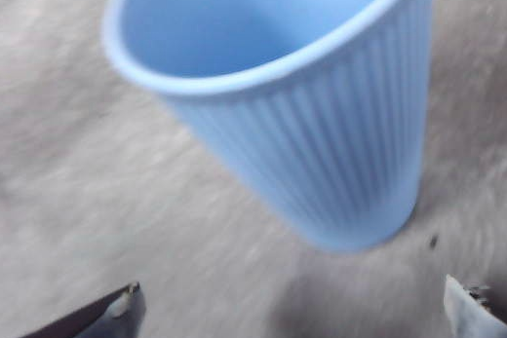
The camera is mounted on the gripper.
[request] How far off is the ribbed blue plastic cup from the hand's fingertips?
Options: 3 inches | 6 inches
[reply] 3 inches
